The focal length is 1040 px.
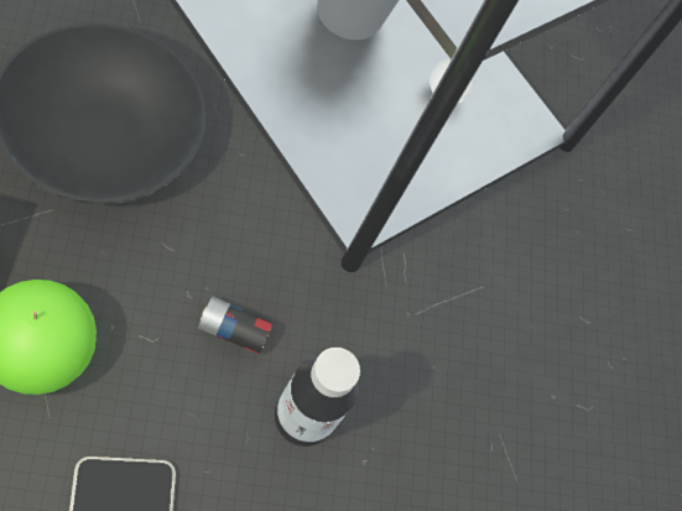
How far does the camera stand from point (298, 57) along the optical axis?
2.957ft

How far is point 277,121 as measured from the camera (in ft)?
2.853

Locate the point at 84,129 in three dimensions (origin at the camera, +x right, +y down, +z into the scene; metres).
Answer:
(-0.205, -0.101, 0.836)

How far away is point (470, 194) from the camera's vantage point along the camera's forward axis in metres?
0.890

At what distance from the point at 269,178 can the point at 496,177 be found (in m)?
0.198

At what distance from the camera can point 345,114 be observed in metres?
0.888

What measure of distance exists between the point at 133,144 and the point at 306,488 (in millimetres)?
305

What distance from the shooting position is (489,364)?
2.739 ft

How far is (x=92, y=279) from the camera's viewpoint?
0.791 m

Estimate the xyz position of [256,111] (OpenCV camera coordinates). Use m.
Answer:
(-0.070, -0.120, 0.869)

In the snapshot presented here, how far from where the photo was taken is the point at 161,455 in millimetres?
749

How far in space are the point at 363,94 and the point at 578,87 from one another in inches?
8.66

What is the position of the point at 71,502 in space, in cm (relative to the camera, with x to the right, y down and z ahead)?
(-18.2, 16.7, 71.6)

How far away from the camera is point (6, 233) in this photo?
0.791 meters

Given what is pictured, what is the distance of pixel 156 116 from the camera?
33.48 inches
